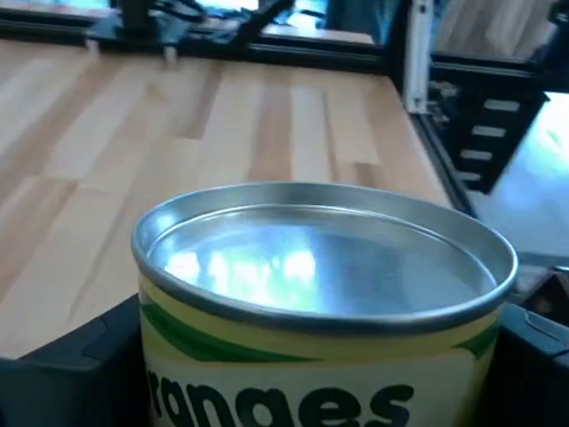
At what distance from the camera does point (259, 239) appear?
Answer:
Around 109 mm
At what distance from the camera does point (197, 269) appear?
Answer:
Around 93 mm
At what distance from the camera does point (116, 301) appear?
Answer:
Around 231 mm
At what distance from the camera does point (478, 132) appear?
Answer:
Around 603 mm
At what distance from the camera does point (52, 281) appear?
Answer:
Around 236 mm
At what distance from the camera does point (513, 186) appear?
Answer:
Around 1937 mm
